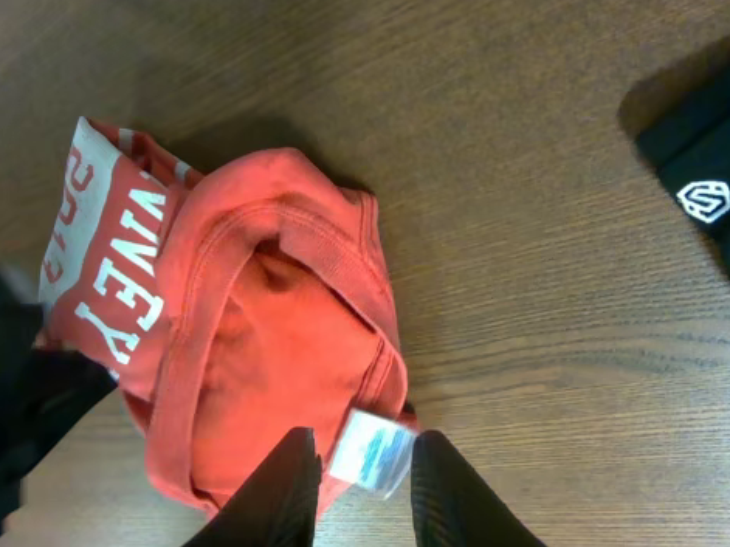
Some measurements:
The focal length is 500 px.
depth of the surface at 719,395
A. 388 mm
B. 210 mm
B. 210 mm

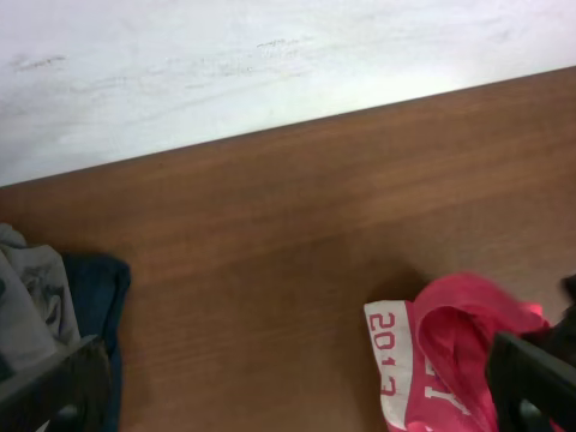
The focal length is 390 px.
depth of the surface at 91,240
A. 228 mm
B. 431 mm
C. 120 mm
B. 431 mm

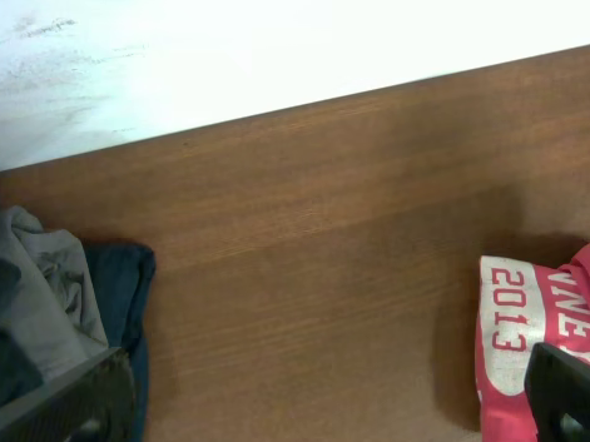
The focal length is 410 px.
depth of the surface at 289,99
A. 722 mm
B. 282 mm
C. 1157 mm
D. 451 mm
D. 451 mm

